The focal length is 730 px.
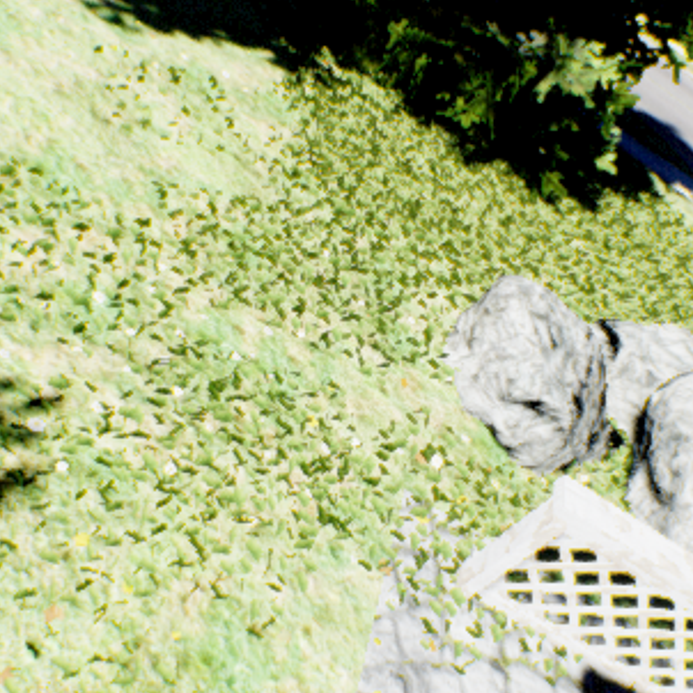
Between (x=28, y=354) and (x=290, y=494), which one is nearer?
(x=28, y=354)

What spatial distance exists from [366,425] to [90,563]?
229 cm

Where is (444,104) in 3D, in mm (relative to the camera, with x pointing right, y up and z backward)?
(1382, 3432, -10517)

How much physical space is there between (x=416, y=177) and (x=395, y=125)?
3.92 ft

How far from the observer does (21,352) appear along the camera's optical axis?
14.2 feet

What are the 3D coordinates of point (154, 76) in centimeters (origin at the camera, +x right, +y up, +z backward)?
(-183, 257, -707)

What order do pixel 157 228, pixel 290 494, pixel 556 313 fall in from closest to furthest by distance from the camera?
1. pixel 290 494
2. pixel 157 228
3. pixel 556 313

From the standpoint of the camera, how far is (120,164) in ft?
19.5

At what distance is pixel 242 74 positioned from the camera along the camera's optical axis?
316 inches

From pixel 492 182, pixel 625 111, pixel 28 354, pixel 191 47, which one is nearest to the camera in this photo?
pixel 28 354

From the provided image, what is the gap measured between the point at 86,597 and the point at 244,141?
4.81 metres

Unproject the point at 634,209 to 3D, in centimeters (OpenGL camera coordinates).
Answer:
(465, 220, -1191)

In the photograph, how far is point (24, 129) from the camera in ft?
18.4

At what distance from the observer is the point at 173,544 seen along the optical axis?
4004 millimetres

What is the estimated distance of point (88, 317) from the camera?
4.74m

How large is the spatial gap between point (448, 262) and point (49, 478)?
15.6 ft

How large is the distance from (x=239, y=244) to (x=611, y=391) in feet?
12.9

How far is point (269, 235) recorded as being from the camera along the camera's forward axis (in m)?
6.34

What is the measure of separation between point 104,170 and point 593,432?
4.64 m

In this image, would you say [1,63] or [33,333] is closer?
[33,333]

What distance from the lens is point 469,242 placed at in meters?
8.10

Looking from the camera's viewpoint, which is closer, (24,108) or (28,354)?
(28,354)

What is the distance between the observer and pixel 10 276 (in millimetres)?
4640
